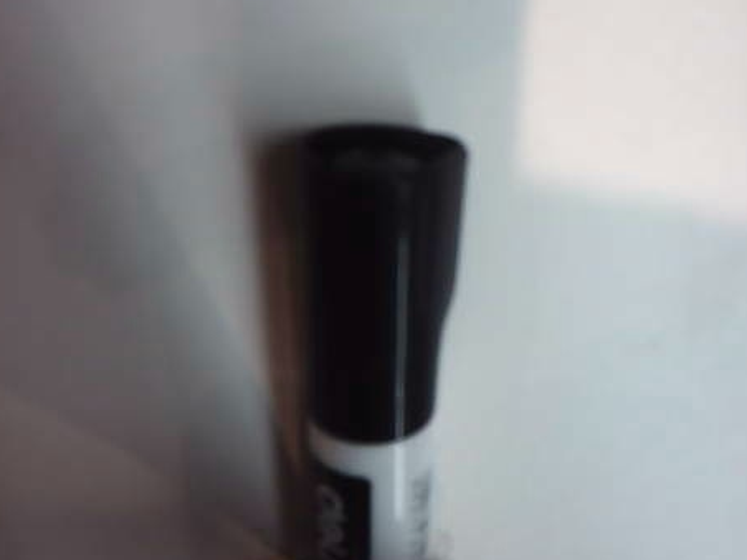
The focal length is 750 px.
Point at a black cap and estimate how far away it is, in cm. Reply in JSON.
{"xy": [385, 184], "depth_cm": 6.8}
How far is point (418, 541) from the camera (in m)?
0.092
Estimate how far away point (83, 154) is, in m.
0.074
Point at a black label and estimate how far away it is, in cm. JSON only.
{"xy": [341, 496], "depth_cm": 8.5}
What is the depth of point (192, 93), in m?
0.074
